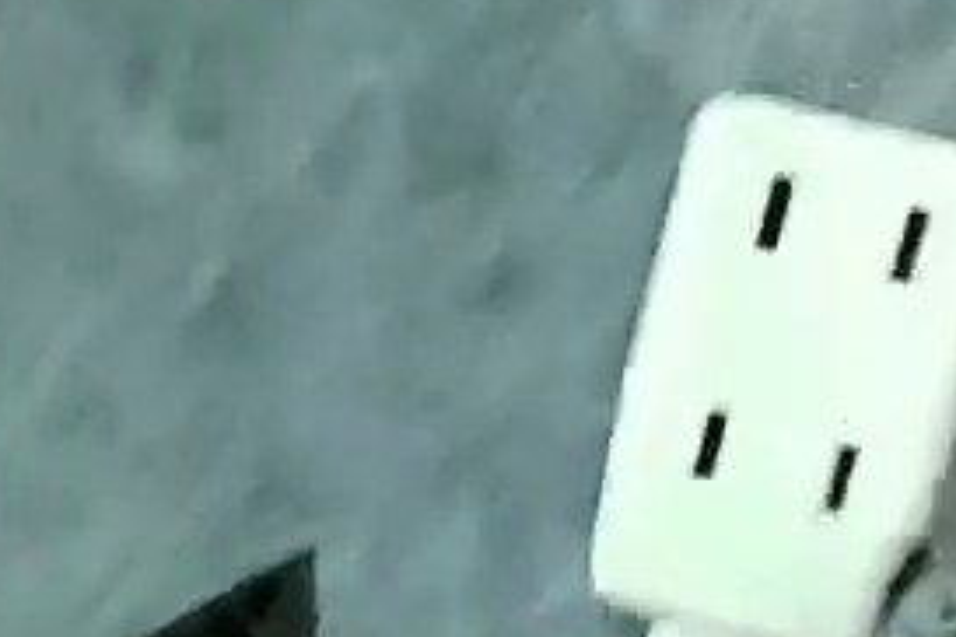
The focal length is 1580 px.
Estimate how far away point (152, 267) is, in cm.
16.5
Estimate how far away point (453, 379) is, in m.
0.16
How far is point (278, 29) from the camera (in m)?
0.16
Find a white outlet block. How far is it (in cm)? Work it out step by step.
Pixel: (817, 386)
Opposite edges: (733, 631), (871, 124)
Span in the image = √((871 − 733)² + (631 − 124)²) = 525 px
Real span ≈ 4.7 cm
Depth = focal length × real span / span in the image = 1580 × 4.7 / 525 = 14.1 cm
